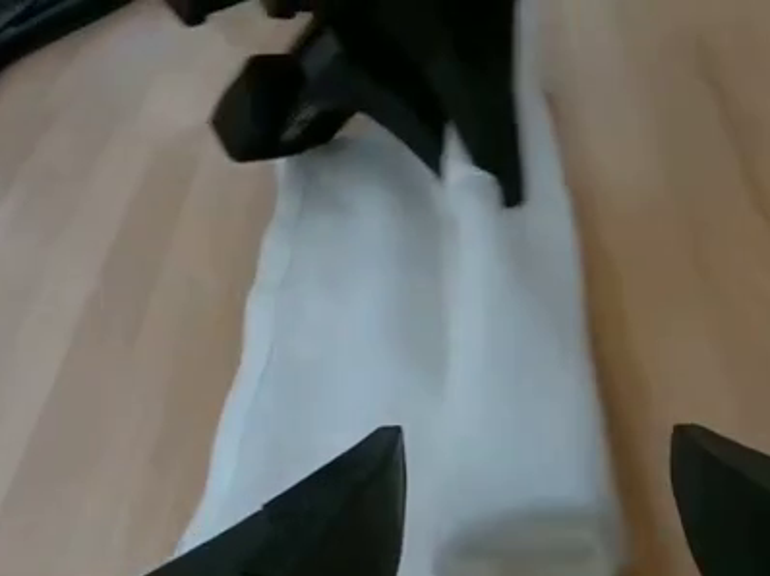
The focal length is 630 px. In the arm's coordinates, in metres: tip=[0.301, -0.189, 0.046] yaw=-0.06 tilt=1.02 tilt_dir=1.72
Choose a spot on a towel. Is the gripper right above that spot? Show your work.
Towel: at (418, 329)
Where the gripper would land: (598, 574)
Offset right in the picture ≈ -0.056 m
Offset up in the picture ≈ 0.094 m
Picture right, in the arm's axes = (cos(yaw), sin(yaw)) = (cos(-0.06), sin(-0.06)) = (0.998, -0.060)
Picture up, in the arm's axes = (-sin(yaw), cos(yaw)) = (0.060, 0.998)
Move = offset right × picture right + offset up × picture up = -0.056 × (0.998, -0.060) + 0.094 × (0.060, 0.998) = (-0.050, 0.097) m
Goal = tip + move = (0.301, -0.189) + (-0.050, 0.097) = (0.251, -0.092) m
Length of the move = √((-0.050)² + 0.097²) = 0.109 m
Lined up (within 0.02 m)? 0.109 ≥ 0.02, so no
